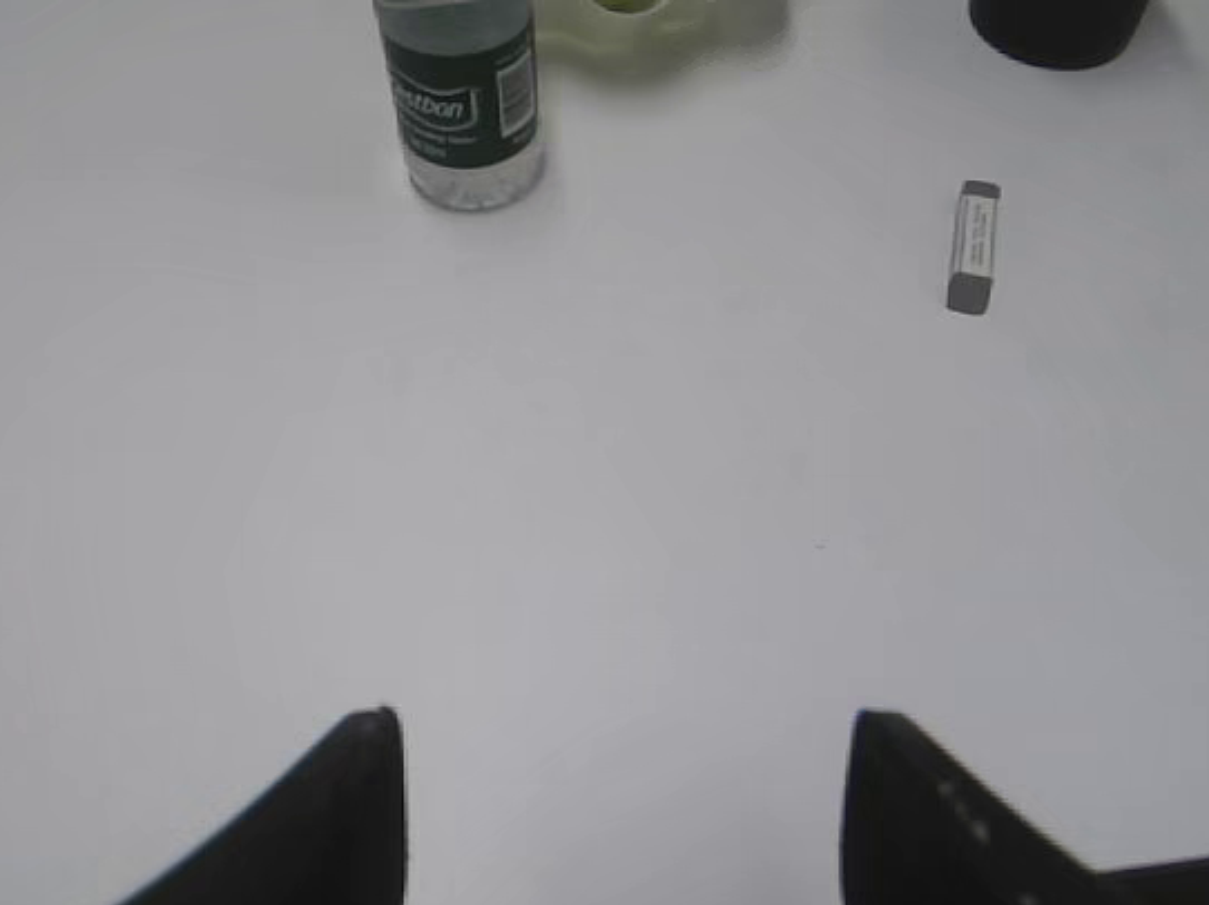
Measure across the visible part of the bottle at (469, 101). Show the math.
Actual span: about 5.3 cm
Edge pixels: (399, 107), (537, 96)
Apparent span = sqrt((537 - 399)^2 + (107 - 96)^2) = 138 px
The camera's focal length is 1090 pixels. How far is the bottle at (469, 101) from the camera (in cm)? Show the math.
Distance = focal length * actual span / apparent span = 1090 * 5.3 / 138 = 41.9 cm
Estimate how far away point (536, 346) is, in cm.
42.5
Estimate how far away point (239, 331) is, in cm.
42.8
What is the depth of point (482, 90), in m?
0.41
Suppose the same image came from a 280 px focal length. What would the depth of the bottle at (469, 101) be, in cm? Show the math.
Distance = focal length * actual span / apparent span = 280 * 5.3 / 138 = 10.8 cm
